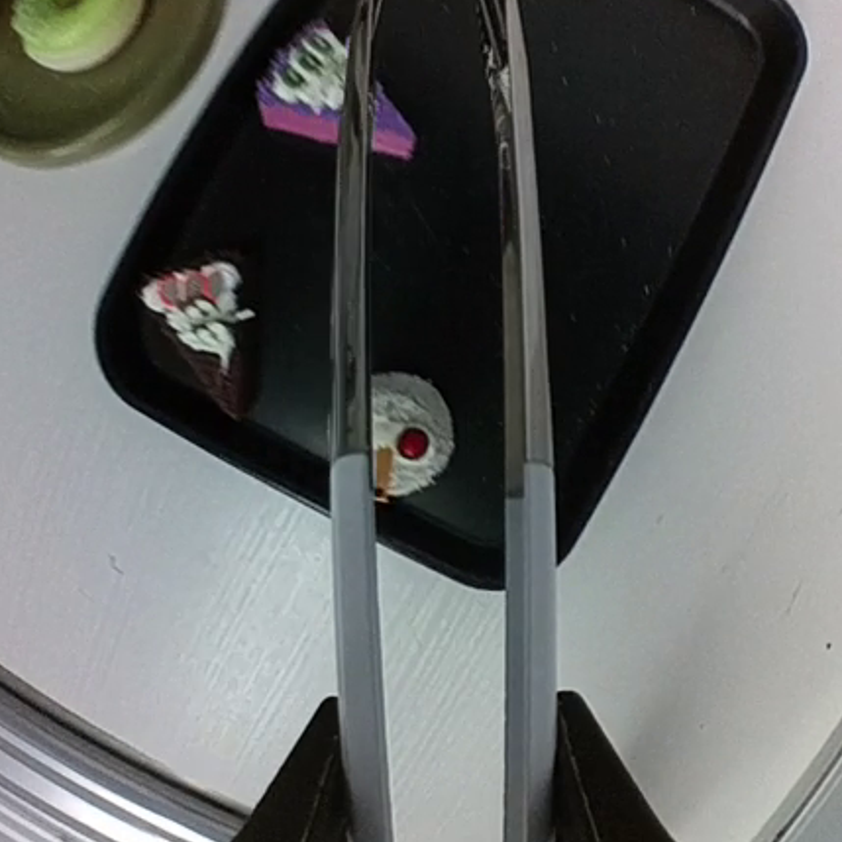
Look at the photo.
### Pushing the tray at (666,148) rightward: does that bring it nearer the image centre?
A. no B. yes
A. no

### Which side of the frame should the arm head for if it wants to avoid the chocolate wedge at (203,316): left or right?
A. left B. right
B. right

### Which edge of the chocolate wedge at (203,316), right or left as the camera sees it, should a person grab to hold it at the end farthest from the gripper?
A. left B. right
A. left

